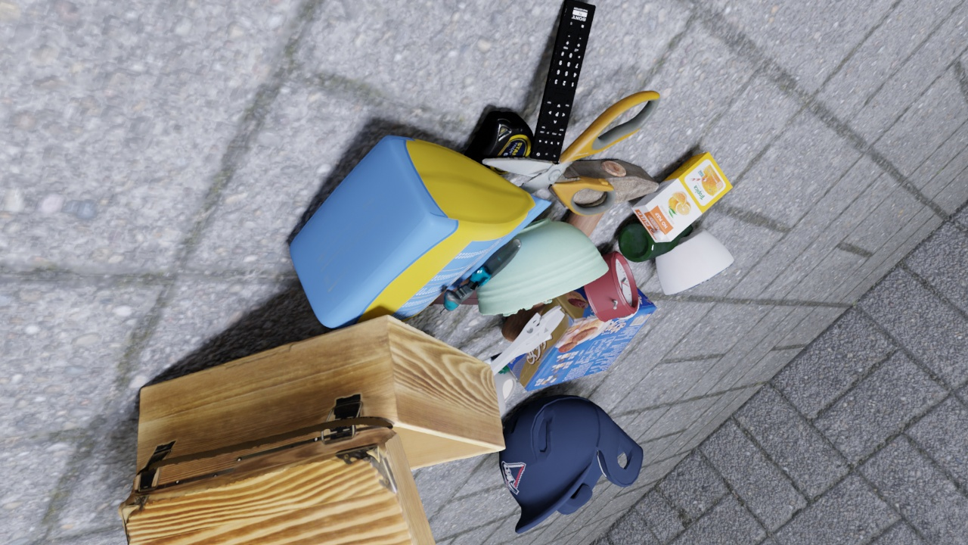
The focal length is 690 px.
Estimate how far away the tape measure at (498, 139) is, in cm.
66.0
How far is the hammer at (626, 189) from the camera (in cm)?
90.1
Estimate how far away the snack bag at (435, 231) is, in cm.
63.8
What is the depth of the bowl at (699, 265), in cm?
107.2
